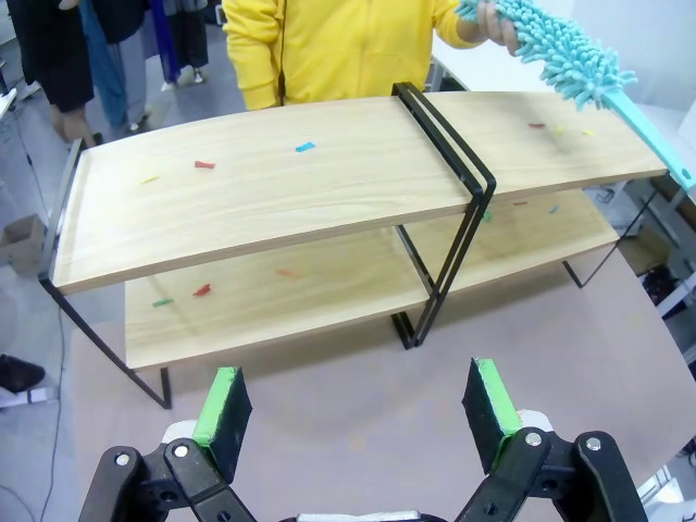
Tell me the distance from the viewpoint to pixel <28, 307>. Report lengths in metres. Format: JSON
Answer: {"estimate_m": 1.418}
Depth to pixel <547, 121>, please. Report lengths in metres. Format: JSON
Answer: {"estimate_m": 0.476}
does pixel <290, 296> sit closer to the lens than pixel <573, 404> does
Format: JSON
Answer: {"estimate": true}
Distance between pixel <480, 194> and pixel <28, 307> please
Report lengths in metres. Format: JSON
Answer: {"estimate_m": 1.959}
